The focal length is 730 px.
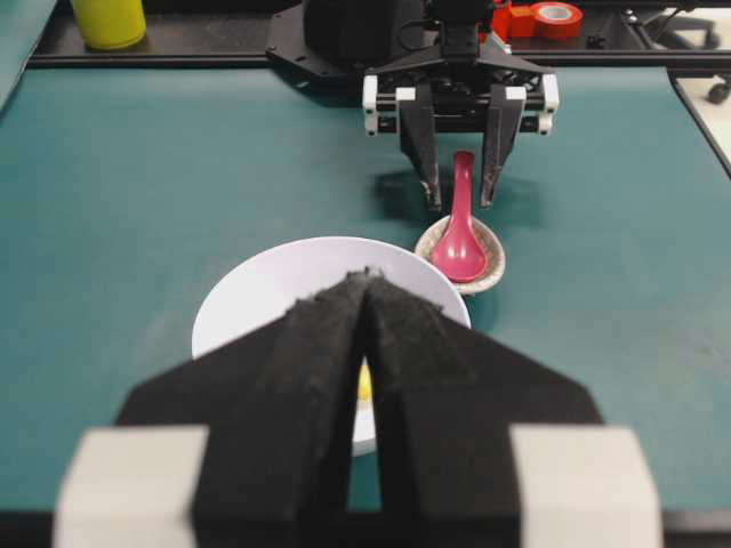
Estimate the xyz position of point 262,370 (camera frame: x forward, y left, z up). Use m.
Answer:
(0.077, 0.010, -0.011)

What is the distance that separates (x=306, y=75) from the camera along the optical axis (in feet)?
2.13

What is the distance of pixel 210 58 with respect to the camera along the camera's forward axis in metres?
0.68

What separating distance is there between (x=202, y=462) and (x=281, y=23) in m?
0.70

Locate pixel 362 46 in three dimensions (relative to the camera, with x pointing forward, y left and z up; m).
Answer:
(0.651, -0.009, 0.200)

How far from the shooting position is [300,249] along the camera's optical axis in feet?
1.44

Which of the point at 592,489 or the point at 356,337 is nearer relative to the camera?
the point at 592,489

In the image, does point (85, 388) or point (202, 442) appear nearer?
point (202, 442)

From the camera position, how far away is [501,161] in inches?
18.59

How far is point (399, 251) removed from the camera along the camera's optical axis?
0.43 meters

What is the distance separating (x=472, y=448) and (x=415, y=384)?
1.2 cm

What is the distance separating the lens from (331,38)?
65.3cm

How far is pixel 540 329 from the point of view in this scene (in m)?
0.44

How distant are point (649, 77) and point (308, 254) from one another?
421mm

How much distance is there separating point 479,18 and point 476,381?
1.514 feet

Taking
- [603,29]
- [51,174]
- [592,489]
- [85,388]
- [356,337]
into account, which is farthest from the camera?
[603,29]

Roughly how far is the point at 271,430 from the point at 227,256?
1.438ft

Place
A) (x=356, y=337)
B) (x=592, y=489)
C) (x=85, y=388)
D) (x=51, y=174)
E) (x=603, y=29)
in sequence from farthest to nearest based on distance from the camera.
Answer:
1. (x=603, y=29)
2. (x=51, y=174)
3. (x=85, y=388)
4. (x=356, y=337)
5. (x=592, y=489)

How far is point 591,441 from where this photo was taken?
0.204ft

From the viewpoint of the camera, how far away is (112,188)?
54.8cm

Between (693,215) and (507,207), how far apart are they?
134 millimetres

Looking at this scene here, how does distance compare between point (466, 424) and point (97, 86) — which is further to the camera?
point (97, 86)

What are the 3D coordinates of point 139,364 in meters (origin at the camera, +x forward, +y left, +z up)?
(0.426, 0.125, -0.056)
